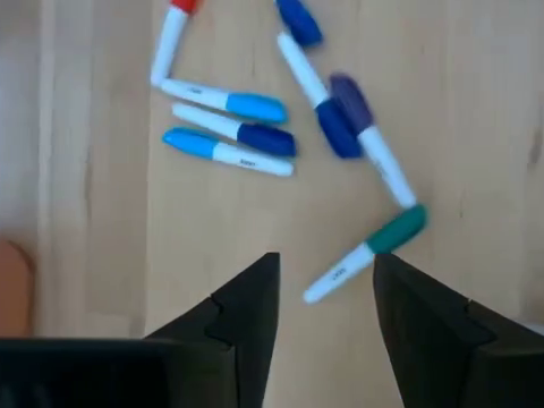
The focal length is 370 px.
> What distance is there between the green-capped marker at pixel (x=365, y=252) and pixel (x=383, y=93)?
9.4 centimeters
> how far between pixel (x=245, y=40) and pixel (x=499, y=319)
22.2 centimeters
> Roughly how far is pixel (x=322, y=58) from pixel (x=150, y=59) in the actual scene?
11.9 centimeters
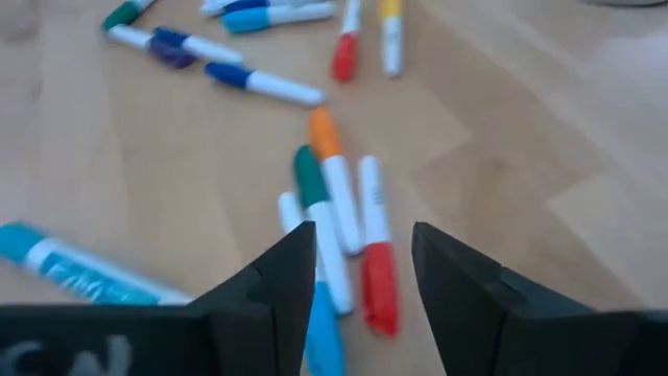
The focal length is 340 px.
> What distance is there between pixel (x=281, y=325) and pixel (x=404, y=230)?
10.6 centimeters
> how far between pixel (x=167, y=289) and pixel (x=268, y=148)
9.1 centimeters
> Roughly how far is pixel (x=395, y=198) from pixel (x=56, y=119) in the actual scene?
23.5 centimeters
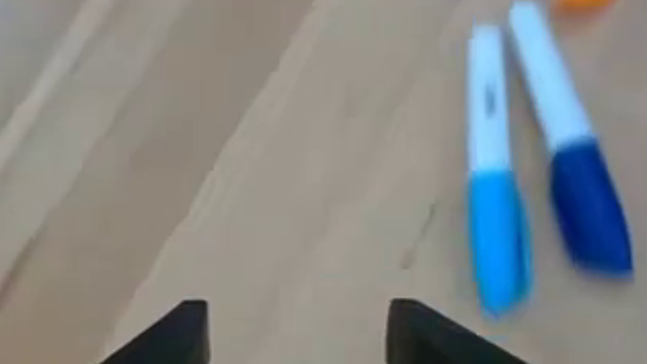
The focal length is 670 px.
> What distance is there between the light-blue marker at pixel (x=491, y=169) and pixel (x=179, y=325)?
13.3 centimeters
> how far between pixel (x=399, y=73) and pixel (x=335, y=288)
7.5 centimeters
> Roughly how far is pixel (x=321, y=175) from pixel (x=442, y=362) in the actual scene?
14.1 centimeters
